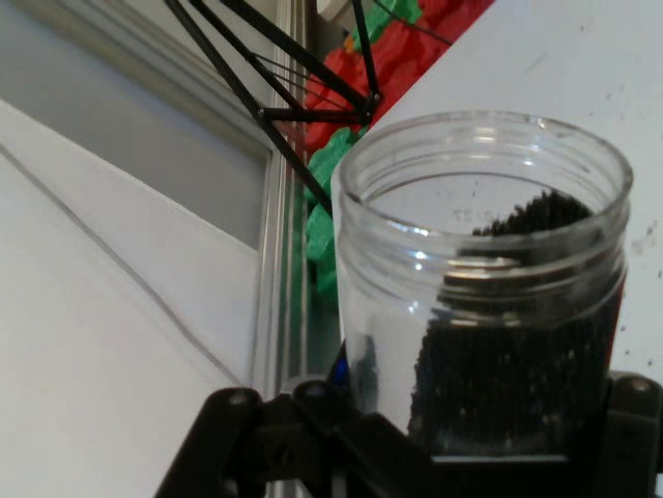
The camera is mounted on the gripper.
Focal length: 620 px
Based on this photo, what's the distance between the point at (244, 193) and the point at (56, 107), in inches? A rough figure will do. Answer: Straight line: 13 inches.
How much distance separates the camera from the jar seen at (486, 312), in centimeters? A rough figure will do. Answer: Its depth is about 12 centimeters.
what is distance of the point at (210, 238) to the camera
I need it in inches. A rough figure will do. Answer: 37 inches or so.
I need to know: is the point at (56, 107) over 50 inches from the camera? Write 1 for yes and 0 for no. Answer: 0
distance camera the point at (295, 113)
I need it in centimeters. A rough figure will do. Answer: Depth: 86 centimeters.
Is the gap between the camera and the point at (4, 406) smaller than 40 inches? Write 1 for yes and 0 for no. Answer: 1
